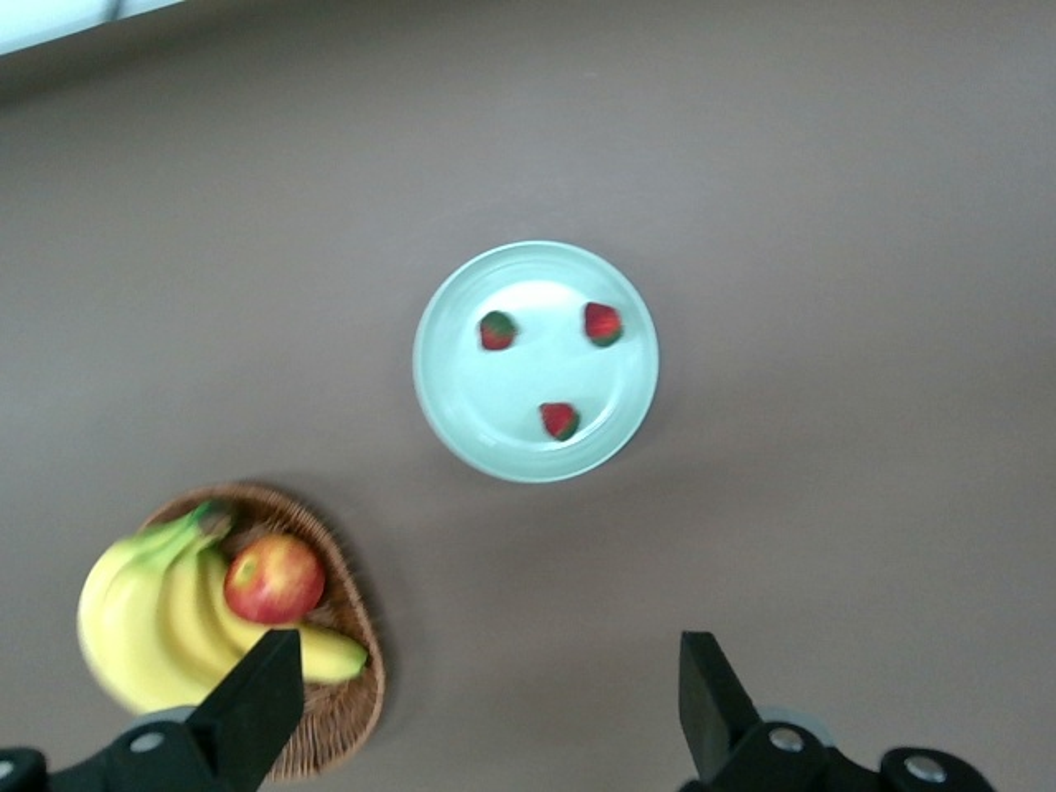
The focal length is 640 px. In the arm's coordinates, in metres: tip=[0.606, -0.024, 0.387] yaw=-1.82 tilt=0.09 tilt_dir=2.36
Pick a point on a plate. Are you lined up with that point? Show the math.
Plate: pixel (479, 413)
Going straight down, the gripper lands at: (541, 402)
Error right in the picture ~ -0.053 m
Error up in the picture ~ -0.008 m
Picture right, in the arm's axes = (cos(yaw), sin(yaw)) = (cos(-1.82), sin(-1.82)) = (-0.247, -0.969)
Picture up, in the arm's axes = (-sin(yaw), cos(yaw)) = (0.969, -0.247)
Move = error right * picture right + error up * picture up = -0.053 * (-0.247, -0.969) + (-0.008) * (0.969, -0.247) = (0.005, 0.053) m
New position = tip + move = (0.606, -0.024) + (0.005, 0.053) = (0.611, 0.029) m
Length of the move = sqrt(0.005**2 + 0.053**2) = 0.053 m
Lined up (within 0.02 m)? 0.053 >= 0.02, so no
